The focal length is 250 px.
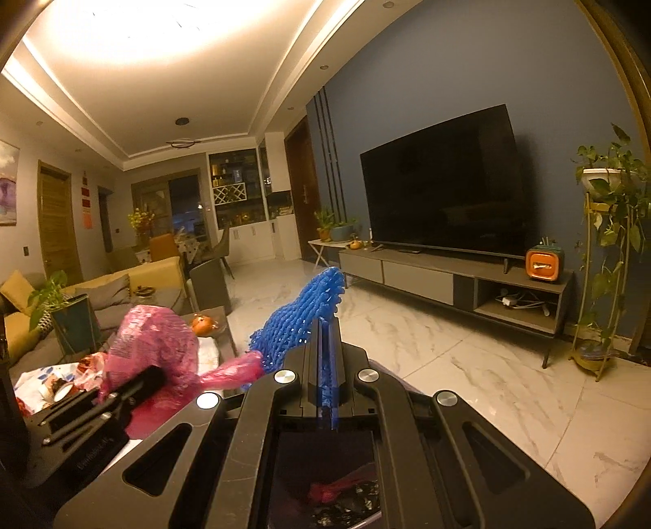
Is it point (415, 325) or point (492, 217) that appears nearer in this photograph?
point (492, 217)

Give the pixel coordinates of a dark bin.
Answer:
[338, 488]

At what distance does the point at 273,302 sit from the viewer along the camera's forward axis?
249.8cm

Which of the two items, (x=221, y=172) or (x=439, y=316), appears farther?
(x=221, y=172)

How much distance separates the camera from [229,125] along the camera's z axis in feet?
12.464

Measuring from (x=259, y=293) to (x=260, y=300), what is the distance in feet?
0.933

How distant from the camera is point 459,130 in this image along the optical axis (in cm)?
118.8

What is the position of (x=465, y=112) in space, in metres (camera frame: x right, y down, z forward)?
(0.917, -1.019, 1.227)

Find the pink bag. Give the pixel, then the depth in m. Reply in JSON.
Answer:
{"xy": [153, 346], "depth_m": 0.134}

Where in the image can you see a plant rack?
(602, 285)

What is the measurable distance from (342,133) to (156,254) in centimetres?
270.4

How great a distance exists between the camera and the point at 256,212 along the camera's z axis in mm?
5014

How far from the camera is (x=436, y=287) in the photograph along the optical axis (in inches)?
55.30

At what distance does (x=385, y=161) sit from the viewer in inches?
74.35

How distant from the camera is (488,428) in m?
0.048

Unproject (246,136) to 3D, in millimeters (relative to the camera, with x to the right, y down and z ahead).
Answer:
(-1633, -2743, 4582)

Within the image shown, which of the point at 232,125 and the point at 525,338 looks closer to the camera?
the point at 525,338

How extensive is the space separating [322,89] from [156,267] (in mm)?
2854

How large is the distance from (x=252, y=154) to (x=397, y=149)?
13.058 feet

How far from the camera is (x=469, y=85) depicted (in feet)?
3.613

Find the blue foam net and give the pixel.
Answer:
(301, 318)

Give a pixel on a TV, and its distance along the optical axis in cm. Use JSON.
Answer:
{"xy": [444, 187], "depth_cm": 145.7}
